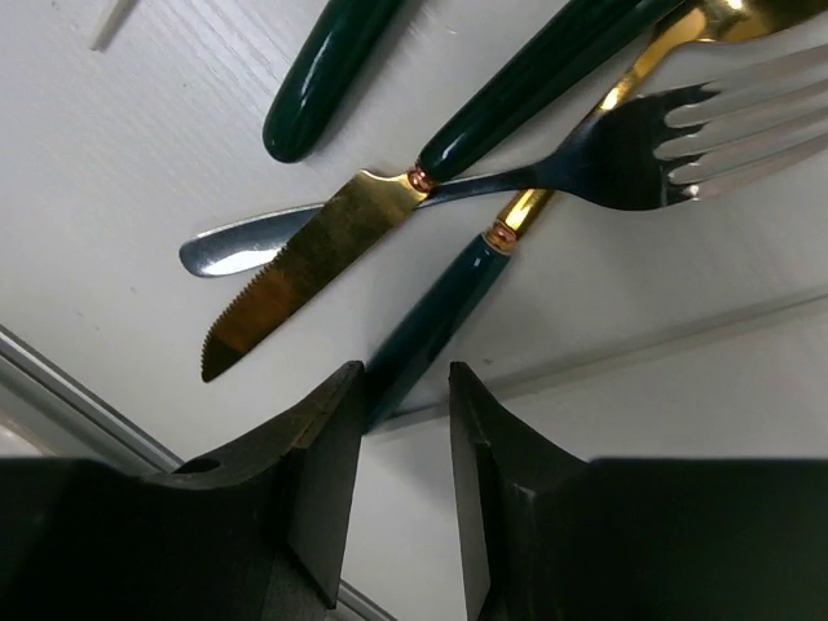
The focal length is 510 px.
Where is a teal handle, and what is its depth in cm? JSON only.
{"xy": [406, 355], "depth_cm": 14.5}
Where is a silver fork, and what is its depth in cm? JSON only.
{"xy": [688, 142], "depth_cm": 10.9}
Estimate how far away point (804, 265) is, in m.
0.119
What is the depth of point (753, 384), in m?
0.139
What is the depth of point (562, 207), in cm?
12.3
